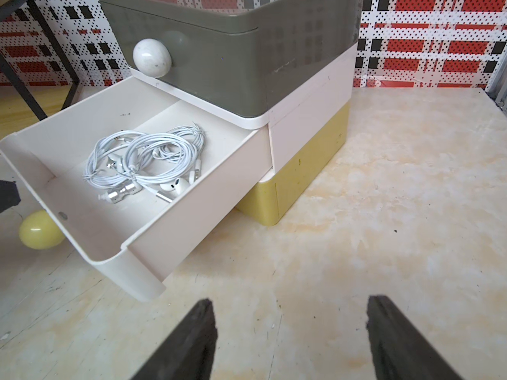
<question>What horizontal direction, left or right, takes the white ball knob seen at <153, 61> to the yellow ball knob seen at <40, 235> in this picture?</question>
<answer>left</answer>
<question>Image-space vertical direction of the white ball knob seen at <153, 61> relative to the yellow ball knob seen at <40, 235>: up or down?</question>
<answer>up</answer>
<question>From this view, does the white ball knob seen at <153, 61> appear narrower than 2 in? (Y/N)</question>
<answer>Y</answer>
